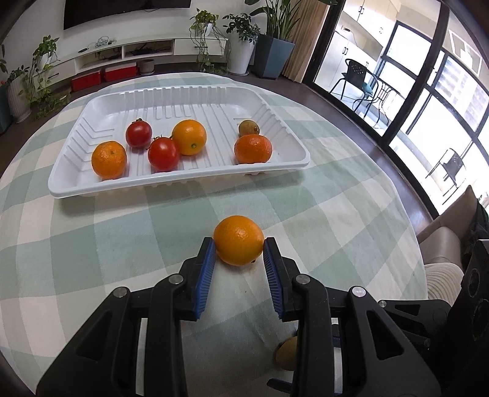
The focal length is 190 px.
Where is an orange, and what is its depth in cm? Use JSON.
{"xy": [238, 240], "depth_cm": 11.7}
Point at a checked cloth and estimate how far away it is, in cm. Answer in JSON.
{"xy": [91, 244], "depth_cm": 12.1}
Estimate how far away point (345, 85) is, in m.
2.196
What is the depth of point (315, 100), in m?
1.977
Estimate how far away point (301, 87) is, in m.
2.176
